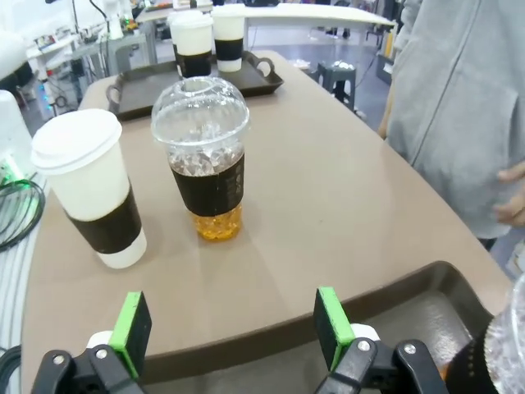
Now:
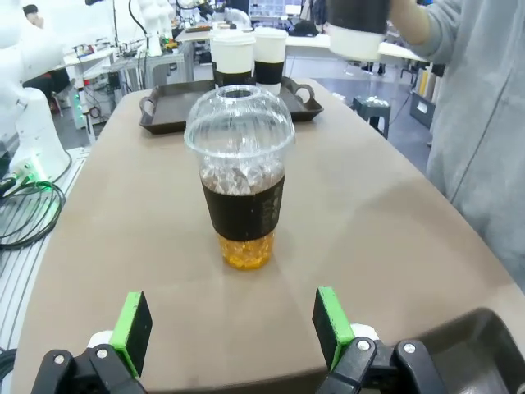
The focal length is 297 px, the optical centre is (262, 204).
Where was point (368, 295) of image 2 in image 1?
[332, 255]
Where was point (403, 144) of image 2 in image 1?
[371, 105]
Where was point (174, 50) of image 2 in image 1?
[135, 31]
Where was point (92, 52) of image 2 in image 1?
[53, 42]
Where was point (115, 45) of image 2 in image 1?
[75, 32]
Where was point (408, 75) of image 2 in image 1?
[374, 37]
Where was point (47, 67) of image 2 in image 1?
[11, 68]
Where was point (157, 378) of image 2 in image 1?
[151, 348]
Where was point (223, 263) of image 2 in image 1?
[198, 237]
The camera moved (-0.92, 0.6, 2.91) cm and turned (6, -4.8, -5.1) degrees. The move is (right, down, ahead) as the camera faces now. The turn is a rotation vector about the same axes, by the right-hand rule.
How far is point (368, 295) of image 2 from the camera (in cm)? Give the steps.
Same point in image 1: (332, 255)
Lens distortion: too large to triangulate
Depth by eye: about 28.2 cm
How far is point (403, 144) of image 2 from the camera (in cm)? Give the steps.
Same point in image 1: (371, 105)
Lens distortion: too large to triangulate
Depth by eye: about 253.3 cm
